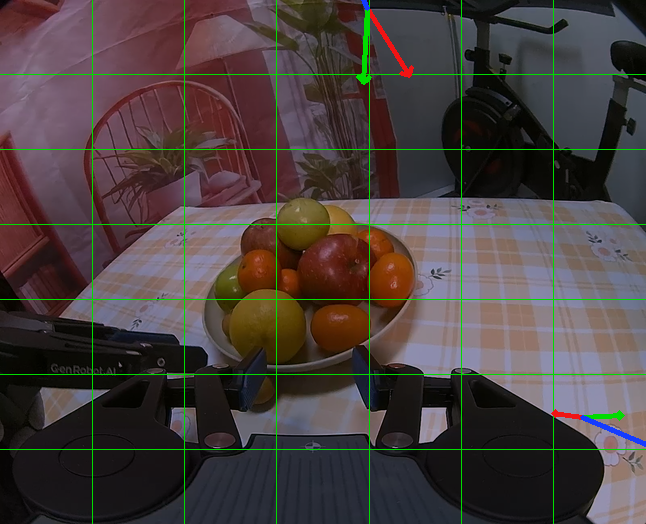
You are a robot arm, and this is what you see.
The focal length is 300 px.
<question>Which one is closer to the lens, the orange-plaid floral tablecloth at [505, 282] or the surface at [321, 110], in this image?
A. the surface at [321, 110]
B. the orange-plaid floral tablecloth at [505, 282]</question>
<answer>B. the orange-plaid floral tablecloth at [505, 282]</answer>
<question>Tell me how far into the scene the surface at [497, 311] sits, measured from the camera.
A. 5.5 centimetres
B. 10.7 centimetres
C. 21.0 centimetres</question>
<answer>C. 21.0 centimetres</answer>
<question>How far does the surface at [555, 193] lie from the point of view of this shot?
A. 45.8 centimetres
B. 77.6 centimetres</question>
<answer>B. 77.6 centimetres</answer>
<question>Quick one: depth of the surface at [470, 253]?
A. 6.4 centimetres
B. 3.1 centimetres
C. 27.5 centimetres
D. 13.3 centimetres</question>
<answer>C. 27.5 centimetres</answer>
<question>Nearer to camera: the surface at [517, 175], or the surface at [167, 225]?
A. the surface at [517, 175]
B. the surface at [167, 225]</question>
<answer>B. the surface at [167, 225]</answer>
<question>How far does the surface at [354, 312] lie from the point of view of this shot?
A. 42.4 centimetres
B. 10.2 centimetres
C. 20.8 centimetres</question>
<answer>C. 20.8 centimetres</answer>
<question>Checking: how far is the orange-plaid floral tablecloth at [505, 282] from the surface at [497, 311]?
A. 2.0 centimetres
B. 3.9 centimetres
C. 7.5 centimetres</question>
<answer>B. 3.9 centimetres</answer>
